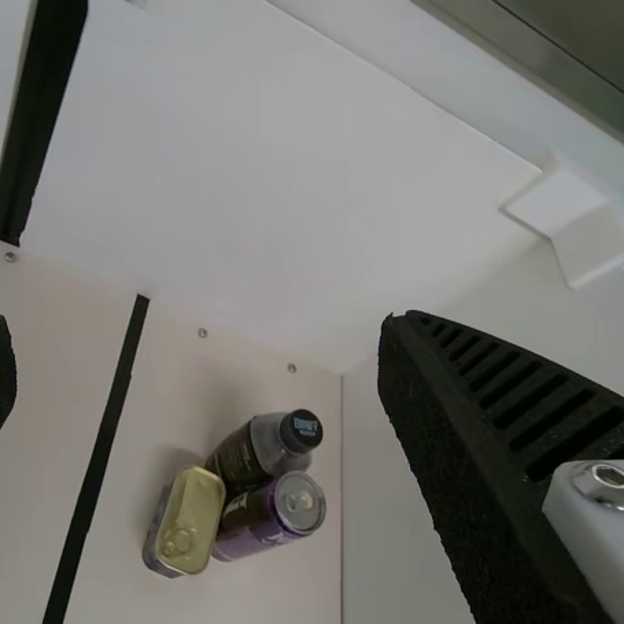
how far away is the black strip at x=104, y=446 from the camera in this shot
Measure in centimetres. The camera sees the black strip at x=104, y=446 at a depth of 57.7 cm.
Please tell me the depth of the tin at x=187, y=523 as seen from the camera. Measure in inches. In this image, the depth of the tin at x=187, y=523 is roughly 20.8 in.
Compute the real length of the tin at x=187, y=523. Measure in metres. The overall length of the tin at x=187, y=523 works out to 0.102 m.
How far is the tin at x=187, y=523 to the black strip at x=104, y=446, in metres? The distance of the tin at x=187, y=523 from the black strip at x=104, y=446 is about 0.122 m.
